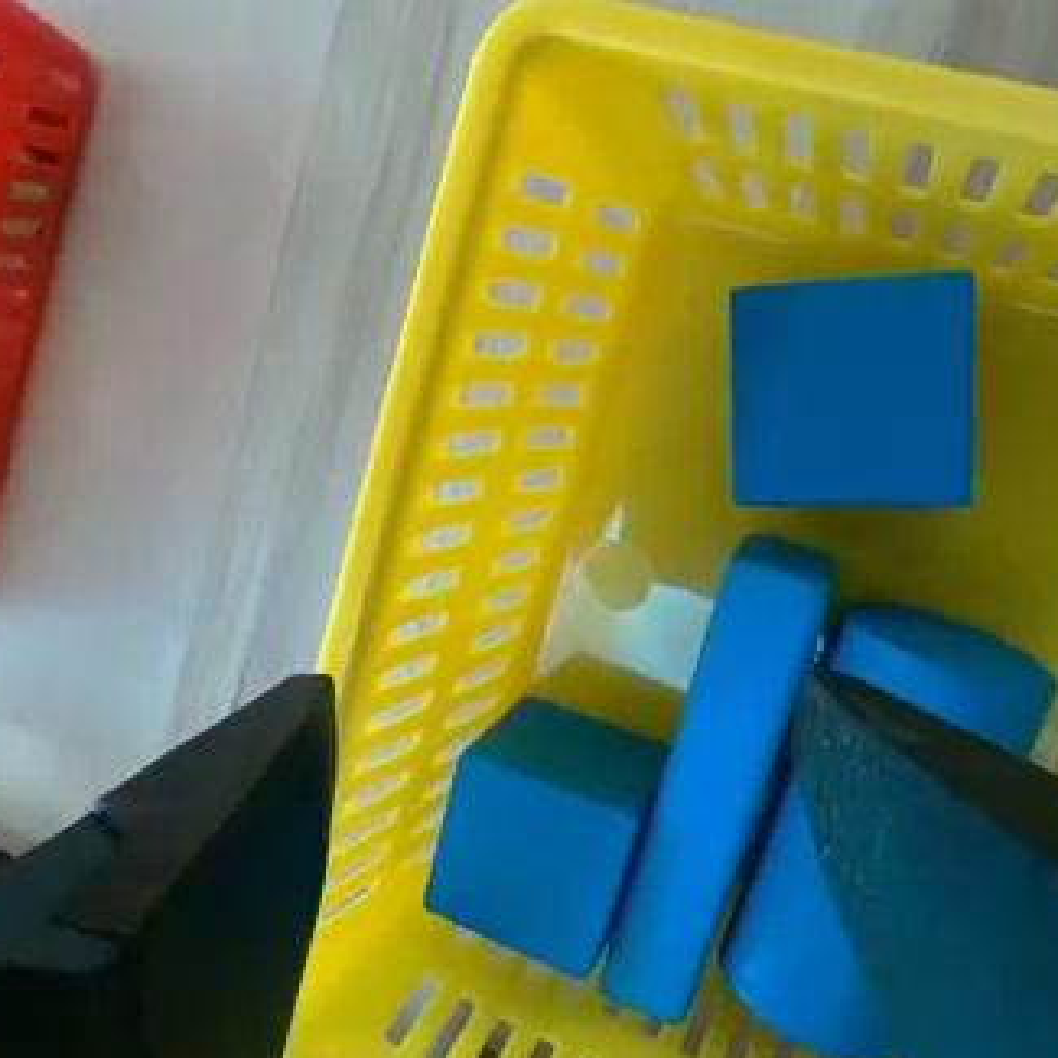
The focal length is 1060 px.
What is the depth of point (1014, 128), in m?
0.103
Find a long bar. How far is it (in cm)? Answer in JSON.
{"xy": [714, 773], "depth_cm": 15.5}
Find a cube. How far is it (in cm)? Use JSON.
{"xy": [851, 395], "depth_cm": 13.6}
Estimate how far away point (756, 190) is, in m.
0.151
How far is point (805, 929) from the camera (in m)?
0.153
